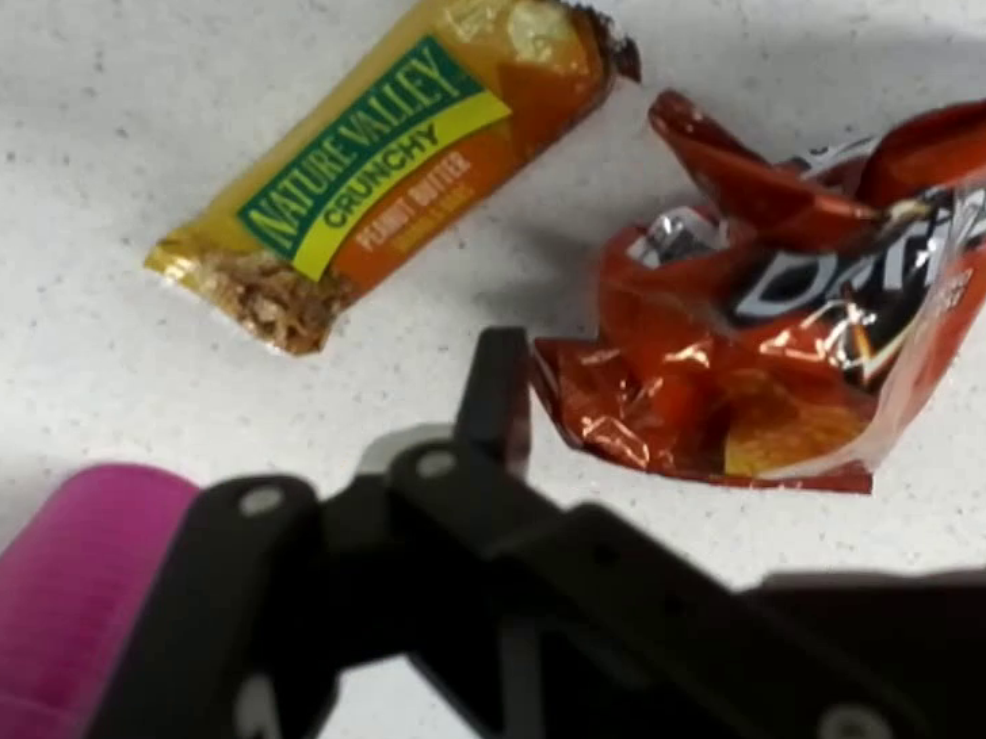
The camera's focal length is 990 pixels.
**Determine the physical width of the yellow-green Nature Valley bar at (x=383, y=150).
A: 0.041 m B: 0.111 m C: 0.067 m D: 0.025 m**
A

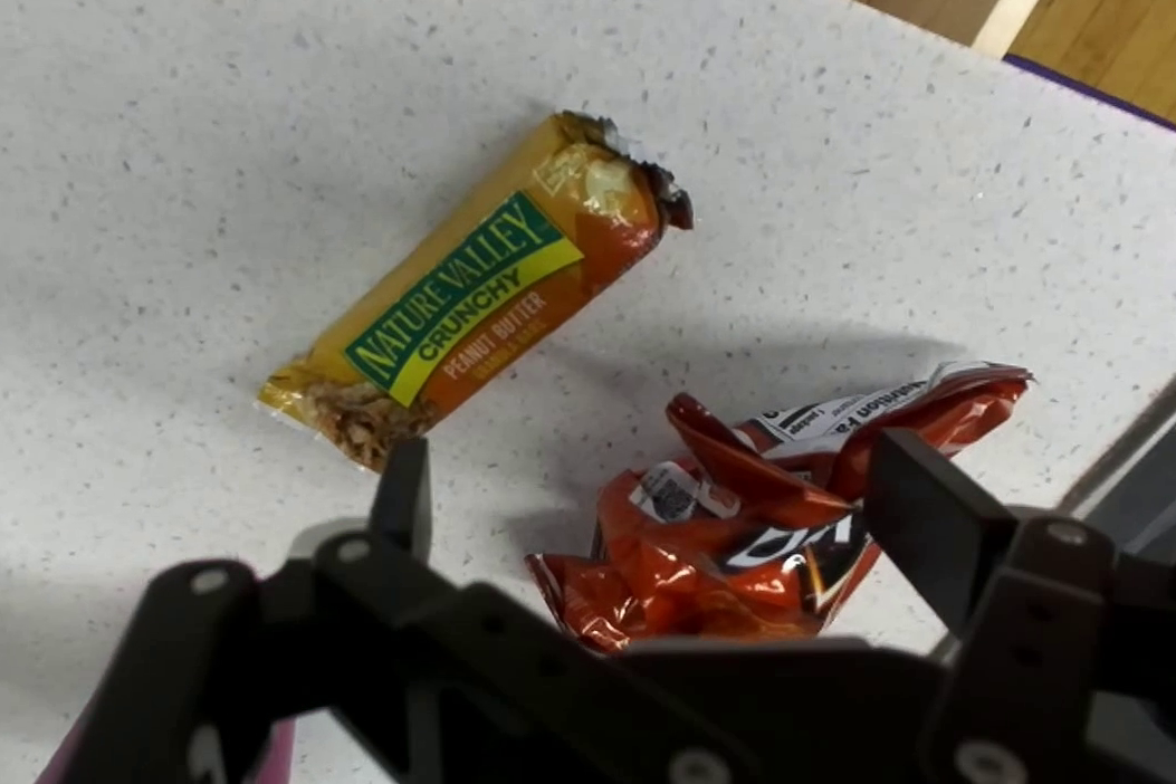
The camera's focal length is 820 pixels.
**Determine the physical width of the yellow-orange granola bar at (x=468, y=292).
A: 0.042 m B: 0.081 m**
A

